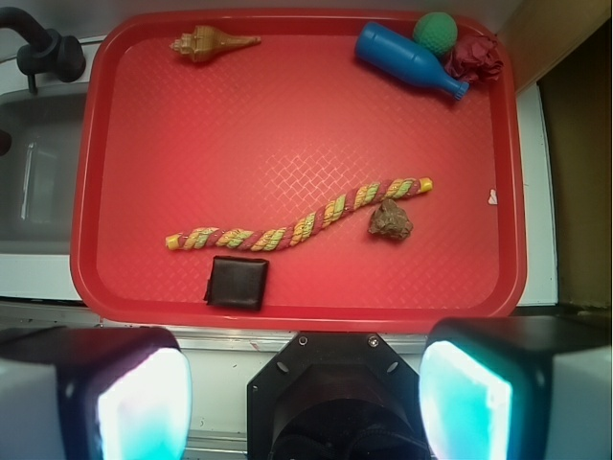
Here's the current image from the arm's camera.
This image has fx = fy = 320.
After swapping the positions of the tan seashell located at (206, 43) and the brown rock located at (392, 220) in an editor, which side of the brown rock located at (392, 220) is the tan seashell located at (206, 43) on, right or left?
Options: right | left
right

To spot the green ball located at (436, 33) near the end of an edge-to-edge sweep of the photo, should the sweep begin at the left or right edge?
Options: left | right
left

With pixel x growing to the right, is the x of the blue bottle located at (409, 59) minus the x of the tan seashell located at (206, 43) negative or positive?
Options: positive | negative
positive

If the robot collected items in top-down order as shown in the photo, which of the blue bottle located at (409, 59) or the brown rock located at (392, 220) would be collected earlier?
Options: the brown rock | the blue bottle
the blue bottle

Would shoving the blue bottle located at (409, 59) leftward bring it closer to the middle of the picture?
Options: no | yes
yes

